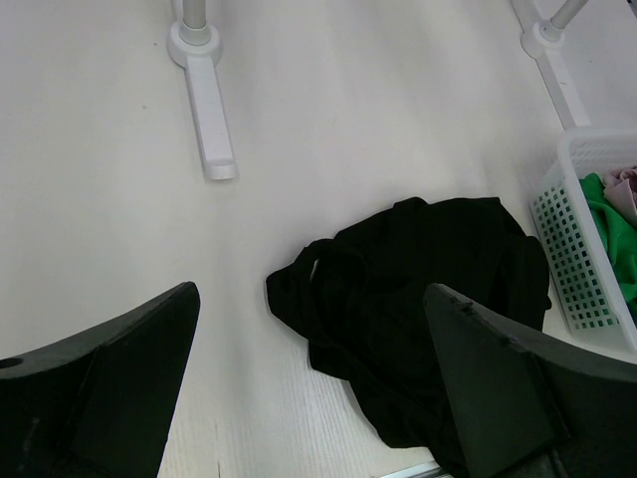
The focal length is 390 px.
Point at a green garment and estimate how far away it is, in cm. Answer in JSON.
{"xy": [618, 234], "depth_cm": 40.2}
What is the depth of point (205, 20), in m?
0.426
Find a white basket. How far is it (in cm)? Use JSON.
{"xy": [598, 318], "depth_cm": 40.4}
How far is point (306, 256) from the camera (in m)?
0.395
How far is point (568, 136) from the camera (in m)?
0.424
